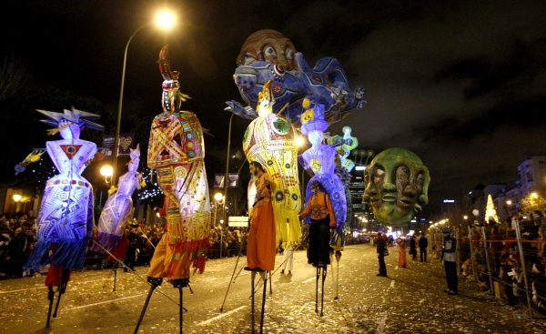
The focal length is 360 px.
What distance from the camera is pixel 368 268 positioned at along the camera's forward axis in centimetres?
1789

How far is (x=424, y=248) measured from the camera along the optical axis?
23.0m

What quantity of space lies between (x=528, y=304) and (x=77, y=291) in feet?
35.3

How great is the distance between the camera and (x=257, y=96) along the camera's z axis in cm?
1078

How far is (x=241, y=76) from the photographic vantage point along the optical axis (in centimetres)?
1059

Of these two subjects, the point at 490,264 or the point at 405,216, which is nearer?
the point at 405,216

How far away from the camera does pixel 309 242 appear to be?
288 inches

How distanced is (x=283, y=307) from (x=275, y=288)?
9.04 feet

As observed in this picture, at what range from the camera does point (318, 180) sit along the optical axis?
8391 millimetres

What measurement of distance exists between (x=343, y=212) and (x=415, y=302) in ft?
9.30

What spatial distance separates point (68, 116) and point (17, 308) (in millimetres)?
4163

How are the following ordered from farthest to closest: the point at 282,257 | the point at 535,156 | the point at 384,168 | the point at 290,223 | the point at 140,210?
the point at 535,156 > the point at 140,210 > the point at 282,257 > the point at 290,223 > the point at 384,168

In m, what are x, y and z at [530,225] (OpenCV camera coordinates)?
(5.80, 1.31, 8.17)

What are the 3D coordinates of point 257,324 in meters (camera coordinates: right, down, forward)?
(-0.25, 2.66, 6.11)

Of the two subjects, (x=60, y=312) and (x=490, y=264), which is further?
(x=490, y=264)

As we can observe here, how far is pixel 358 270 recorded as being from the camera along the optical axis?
1638 centimetres

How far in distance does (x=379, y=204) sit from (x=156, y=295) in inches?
250

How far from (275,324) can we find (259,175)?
2639 millimetres

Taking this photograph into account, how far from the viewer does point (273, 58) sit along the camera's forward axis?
1135 centimetres

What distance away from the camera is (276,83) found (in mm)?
9789

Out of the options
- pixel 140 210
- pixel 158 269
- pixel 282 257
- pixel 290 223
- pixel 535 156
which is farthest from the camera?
pixel 535 156

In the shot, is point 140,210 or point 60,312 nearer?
point 60,312

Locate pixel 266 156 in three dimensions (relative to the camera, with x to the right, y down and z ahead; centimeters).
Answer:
(-13, -21, 698)
